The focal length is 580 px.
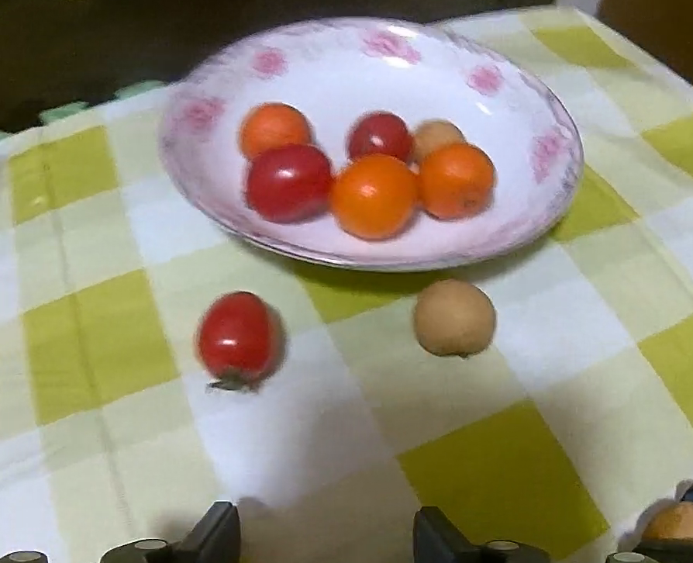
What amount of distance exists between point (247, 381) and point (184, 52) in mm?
216

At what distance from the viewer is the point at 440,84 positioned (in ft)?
0.95

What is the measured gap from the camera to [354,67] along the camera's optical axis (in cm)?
29.6

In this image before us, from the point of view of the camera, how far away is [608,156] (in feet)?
0.93

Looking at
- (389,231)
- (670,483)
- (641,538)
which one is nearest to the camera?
(641,538)

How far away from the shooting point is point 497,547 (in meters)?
0.10

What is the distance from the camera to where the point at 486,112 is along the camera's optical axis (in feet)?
0.91

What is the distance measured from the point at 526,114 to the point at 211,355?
7.35 inches

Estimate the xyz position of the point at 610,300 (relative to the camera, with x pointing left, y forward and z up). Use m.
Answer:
(-0.109, 0.222, -0.004)

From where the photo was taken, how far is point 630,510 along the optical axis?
6.53 inches

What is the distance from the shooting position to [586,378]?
0.653 feet

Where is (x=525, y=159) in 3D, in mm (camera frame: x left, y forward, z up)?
(-81, 251, 57)

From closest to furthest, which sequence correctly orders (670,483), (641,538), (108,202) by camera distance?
(641,538) → (670,483) → (108,202)

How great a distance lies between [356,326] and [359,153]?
78 millimetres

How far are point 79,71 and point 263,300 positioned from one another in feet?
0.66

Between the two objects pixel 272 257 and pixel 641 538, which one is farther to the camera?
pixel 272 257

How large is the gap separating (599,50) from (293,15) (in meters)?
0.20

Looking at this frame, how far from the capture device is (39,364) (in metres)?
0.19

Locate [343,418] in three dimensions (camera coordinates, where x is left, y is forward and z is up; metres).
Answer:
(0.001, 0.185, -0.045)

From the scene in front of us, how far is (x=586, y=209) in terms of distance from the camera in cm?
25.6

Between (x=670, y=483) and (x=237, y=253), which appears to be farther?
(x=237, y=253)

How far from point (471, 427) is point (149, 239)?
0.15 metres

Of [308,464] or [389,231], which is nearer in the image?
[308,464]
